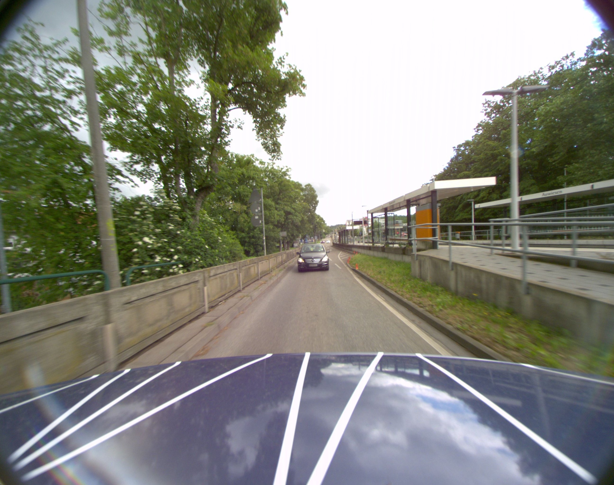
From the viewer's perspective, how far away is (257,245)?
78.5ft

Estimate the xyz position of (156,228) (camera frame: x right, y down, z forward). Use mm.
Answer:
(-5854, -637, 8301)

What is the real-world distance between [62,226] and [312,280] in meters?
9.47

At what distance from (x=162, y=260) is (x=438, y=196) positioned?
11274mm

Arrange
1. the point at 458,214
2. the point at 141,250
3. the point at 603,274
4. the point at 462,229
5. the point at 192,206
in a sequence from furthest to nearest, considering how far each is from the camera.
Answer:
the point at 462,229, the point at 458,214, the point at 192,206, the point at 141,250, the point at 603,274

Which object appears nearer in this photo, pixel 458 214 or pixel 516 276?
pixel 516 276

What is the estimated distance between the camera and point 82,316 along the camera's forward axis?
7.15 feet

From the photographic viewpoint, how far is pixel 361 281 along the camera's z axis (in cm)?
923

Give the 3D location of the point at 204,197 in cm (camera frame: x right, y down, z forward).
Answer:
(-460, -212, 959)

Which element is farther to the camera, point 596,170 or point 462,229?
point 462,229

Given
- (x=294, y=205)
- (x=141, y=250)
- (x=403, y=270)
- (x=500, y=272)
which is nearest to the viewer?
(x=500, y=272)

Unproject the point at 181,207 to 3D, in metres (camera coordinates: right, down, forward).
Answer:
(-5.22, -1.53, 8.87)

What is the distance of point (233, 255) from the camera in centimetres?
1638

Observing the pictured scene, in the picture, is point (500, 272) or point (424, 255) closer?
point (500, 272)

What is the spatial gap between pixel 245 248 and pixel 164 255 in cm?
1497

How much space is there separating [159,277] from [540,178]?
42.0m

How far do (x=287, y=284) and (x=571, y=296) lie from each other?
760 centimetres

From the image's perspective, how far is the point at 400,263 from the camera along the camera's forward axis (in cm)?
1232

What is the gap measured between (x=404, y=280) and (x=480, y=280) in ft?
11.5

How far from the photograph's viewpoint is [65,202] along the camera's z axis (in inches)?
258

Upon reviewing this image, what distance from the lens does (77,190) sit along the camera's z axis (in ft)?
22.1

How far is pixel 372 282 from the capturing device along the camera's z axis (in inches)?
326

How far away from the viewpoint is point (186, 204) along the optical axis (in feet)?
29.0
